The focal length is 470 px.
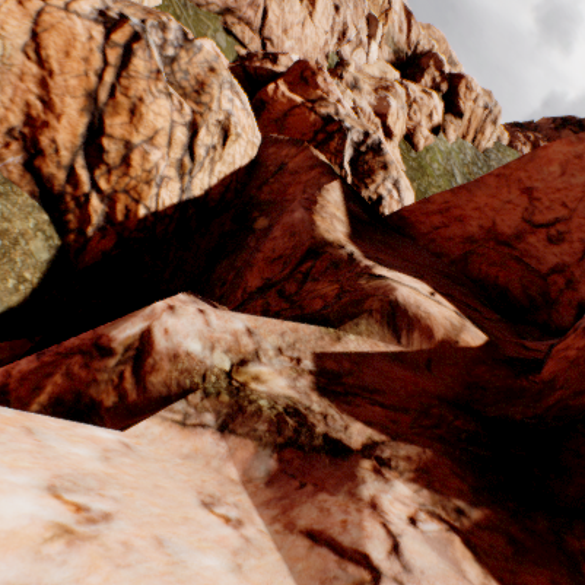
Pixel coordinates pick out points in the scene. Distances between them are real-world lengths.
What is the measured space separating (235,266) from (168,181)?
4016mm

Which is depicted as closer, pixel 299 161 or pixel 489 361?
pixel 489 361

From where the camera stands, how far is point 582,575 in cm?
616

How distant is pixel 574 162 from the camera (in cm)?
2067

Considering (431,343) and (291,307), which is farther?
(291,307)

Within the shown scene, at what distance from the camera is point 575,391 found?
30.8 feet

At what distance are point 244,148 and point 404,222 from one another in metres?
8.66

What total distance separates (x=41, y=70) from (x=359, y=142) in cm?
1552

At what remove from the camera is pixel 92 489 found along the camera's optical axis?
5150 millimetres

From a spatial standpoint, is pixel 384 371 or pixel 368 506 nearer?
pixel 368 506

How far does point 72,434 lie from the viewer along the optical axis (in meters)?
6.33

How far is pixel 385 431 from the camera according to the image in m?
8.78

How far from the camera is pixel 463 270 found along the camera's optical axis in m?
21.1

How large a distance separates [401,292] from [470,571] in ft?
24.0

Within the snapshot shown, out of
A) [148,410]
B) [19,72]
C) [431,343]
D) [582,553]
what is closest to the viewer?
[582,553]

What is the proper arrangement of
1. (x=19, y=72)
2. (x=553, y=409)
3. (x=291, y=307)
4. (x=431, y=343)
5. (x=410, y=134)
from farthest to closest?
(x=410, y=134)
(x=19, y=72)
(x=291, y=307)
(x=431, y=343)
(x=553, y=409)

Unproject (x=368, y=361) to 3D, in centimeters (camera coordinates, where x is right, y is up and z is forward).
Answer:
(184, -163, 1093)

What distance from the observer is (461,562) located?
6119mm

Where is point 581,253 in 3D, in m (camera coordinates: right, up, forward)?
(12.40, 1.68, 18.82)

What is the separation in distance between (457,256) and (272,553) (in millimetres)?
18588

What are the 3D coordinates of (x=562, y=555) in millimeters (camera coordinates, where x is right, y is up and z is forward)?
(3983, -3866, 6464)

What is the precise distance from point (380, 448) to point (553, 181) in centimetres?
1836

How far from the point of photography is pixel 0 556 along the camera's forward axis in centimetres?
371
